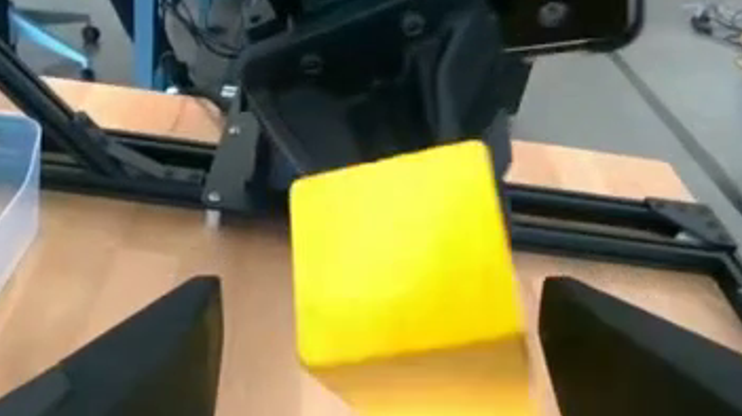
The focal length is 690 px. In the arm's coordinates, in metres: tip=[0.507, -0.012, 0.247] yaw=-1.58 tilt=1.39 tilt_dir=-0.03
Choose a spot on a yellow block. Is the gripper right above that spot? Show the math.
Yellow block: pixel (402, 258)
Going straight down, the gripper lands at: (390, 315)
Error right in the picture ≈ -0.001 m
Error up in the picture ≈ -0.004 m
Picture right, in the arm's axes = (cos(yaw), sin(yaw)) = (cos(-1.58), sin(-1.58)) = (-0.009, -1.000)
Picture up, in the arm's axes = (-sin(yaw), cos(yaw)) = (1.000, -0.009)
Move = error right × picture right + error up × picture up = -0.001 × (-0.009, -1.000) + (-0.004) × (1.000, -0.009) = (-0.004, 0.001) m
Goal = tip + move = (0.507, -0.012) + (-0.004, 0.001) = (0.503, -0.011) m
Distance to move = √((-0.004)² + 0.001²) = 0.004 m
Lined up (within 0.02 m)? 0.004 < 0.02, so yes
